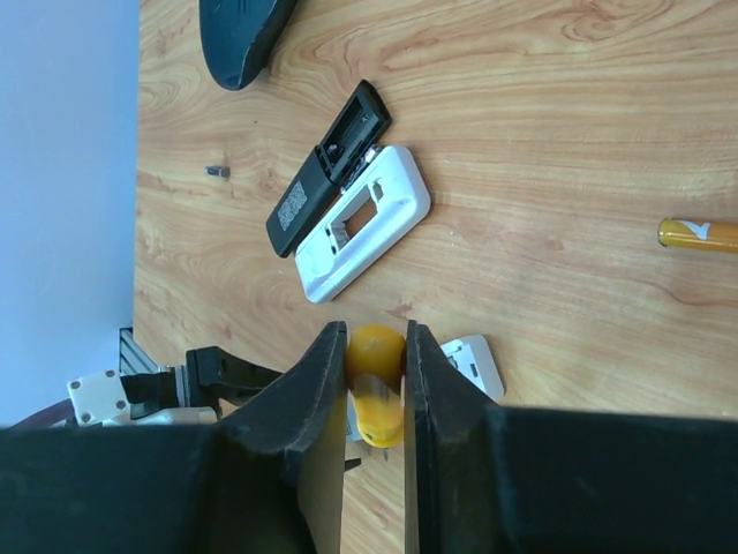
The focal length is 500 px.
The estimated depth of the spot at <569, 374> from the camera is 9in.
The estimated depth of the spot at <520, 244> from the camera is 10in.
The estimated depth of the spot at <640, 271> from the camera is 8in.
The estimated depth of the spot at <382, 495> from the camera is 13in.
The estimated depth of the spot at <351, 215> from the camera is 13in.
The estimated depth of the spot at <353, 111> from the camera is 13in.
